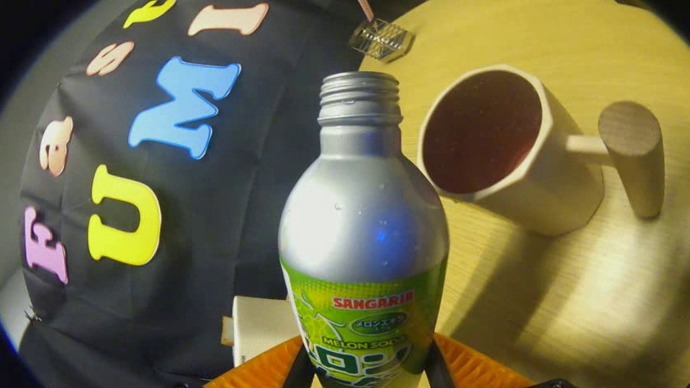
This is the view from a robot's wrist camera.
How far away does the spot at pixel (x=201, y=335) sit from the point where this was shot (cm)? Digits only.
66.7

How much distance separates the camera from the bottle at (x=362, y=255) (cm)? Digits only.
7.4

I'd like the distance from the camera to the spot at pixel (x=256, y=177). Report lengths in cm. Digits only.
75.0

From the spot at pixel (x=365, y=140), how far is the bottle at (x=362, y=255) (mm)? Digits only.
42

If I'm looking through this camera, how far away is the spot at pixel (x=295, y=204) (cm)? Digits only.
8.8

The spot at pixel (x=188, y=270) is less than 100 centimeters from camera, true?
yes

